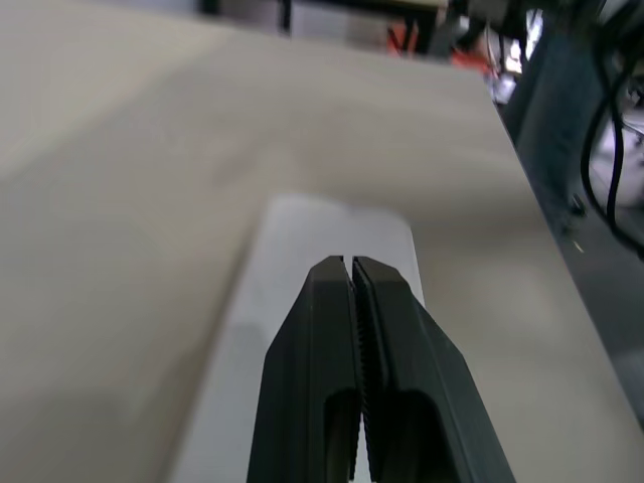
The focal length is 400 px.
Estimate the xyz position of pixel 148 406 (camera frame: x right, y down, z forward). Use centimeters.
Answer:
(-6.6, 6.2, 14.9)

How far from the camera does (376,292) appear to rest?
0.075 m

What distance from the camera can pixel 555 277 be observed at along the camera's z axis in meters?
0.266

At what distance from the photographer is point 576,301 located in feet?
0.819

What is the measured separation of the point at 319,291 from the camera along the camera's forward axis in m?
0.075

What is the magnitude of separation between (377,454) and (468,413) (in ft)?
0.062

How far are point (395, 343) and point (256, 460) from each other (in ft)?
0.091

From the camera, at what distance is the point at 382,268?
0.085 metres

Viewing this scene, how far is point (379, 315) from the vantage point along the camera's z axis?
0.230 feet

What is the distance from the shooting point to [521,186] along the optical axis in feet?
1.189

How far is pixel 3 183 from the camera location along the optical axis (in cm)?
25.9

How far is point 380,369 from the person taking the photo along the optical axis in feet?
0.210

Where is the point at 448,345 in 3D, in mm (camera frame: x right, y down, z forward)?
(22, 18, 68)

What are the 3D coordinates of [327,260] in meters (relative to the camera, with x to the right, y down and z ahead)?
(0.001, 0.004, 0.091)
